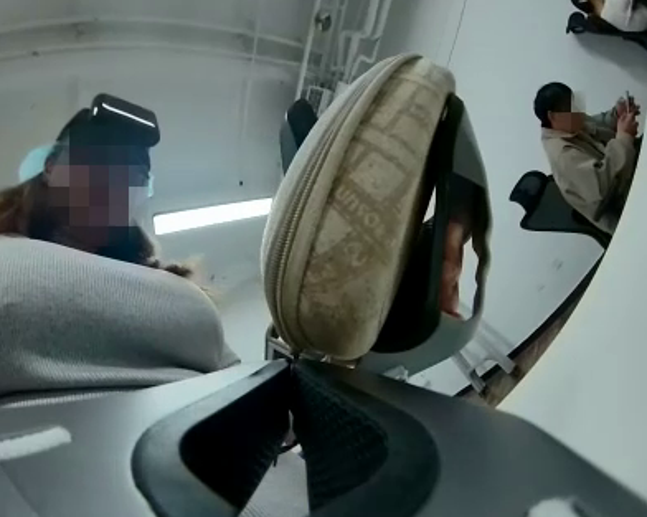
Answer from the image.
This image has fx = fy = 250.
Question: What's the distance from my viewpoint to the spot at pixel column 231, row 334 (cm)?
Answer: Approximately 282.5 cm.

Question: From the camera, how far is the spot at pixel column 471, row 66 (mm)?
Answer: Approximately 1720 mm.

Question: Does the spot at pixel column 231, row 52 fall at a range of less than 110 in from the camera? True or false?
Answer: True.

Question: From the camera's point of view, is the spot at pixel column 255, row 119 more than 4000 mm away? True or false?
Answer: False.

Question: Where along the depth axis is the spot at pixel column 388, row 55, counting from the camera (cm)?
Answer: Approximately 218.9 cm.

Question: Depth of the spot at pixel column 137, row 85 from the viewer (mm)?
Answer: Approximately 1419 mm.

